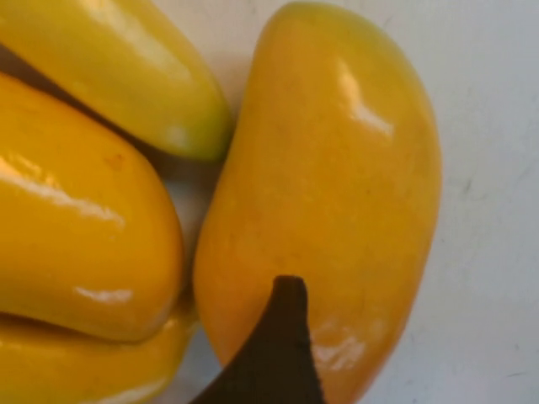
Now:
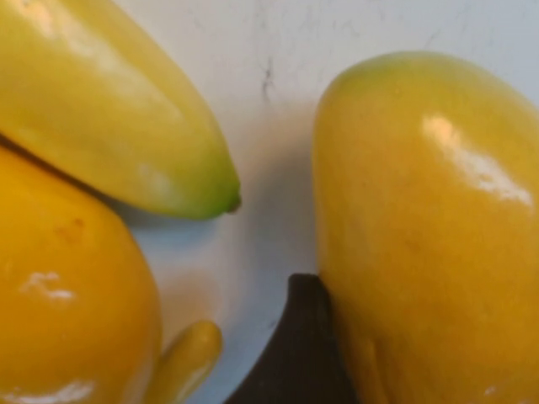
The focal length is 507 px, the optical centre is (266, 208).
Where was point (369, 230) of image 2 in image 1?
[331, 151]
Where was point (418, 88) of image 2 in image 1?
[365, 47]
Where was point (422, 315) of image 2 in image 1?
[368, 210]
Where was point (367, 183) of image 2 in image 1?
[330, 117]
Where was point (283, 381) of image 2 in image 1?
on the gripper
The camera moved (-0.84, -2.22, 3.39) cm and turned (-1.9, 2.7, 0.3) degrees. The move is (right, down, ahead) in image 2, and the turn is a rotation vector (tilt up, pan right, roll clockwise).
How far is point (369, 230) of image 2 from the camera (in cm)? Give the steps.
Same point in image 1: (331, 151)
Lens distortion: small
Corrected for the turn = (331, 151) rotated by (1.9, -2.7, -0.3) degrees = (307, 134)
Shift in y = 134 − 230 = -96 px
Pixels from centre = 134 − 208 = -74 px
Depth = (focal length × move down − pixels from centre × move ahead) ÷ shift = (507 × (-2.22) − (-74) × 3.39) ÷ (-96) = (-1125.54 − (-250.86)) ÷ (-96) = -874.68 ÷ (-96) = 9.1 cm
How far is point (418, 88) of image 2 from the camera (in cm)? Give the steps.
Same point in image 1: (365, 47)
Lens distortion: small
Corrected for the turn = (365, 47) rotated by (1.9, -2.7, -0.3) degrees = (340, 29)
Shift in x = 340 − 418 = -78 px
Pixels from centre = 340 − 266 = 74 px
Depth = (focal length × move right − pixels from centre × move ahead) ÷ shift = (507 × (-0.84) − 74 × 3.39) ÷ (-78) = (-425.88 − 250.86) ÷ (-78) = -676.74 ÷ (-78) = 8.7 cm
